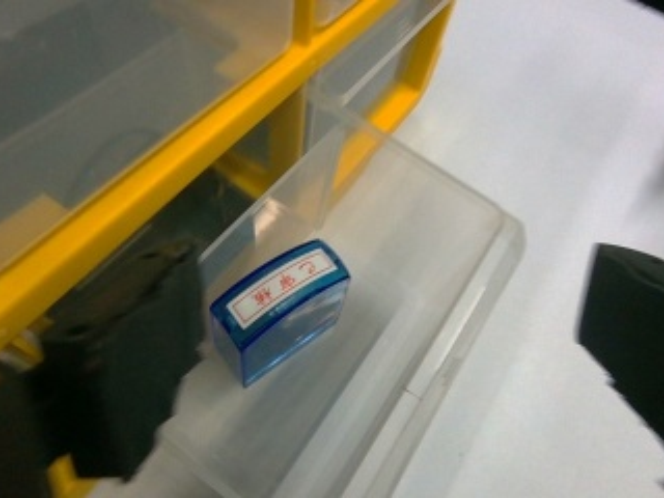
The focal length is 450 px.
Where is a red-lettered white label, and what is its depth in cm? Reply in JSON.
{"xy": [312, 264], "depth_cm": 15.4}
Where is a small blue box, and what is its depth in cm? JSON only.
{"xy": [279, 308], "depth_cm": 14.5}
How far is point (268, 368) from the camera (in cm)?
19.2
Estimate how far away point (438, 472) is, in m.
0.207
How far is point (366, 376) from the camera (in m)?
0.222
